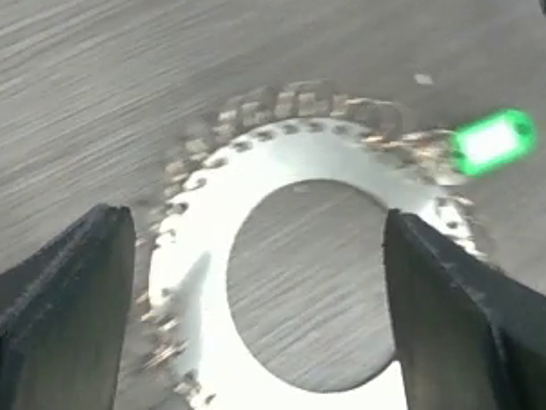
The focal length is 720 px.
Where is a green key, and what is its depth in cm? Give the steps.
Pixel: (499, 138)
Endpoints: (485, 119), (503, 164)
Size in pixels = √((503 - 485)² + (164 - 119)²) = 48 px
Actual size ≈ 2.3 cm
Depth = focal length · actual size / size in pixels = 720 · 2.3 / 48 = 34.5 cm
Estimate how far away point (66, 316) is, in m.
0.105
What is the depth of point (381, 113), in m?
0.318
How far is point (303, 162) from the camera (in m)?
0.302
